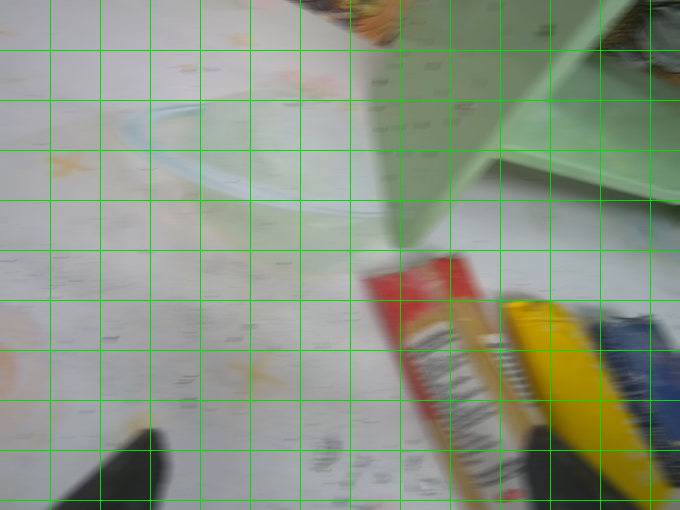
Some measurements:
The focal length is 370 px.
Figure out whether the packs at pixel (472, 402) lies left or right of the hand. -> right
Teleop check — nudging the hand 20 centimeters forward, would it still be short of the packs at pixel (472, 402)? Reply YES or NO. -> NO
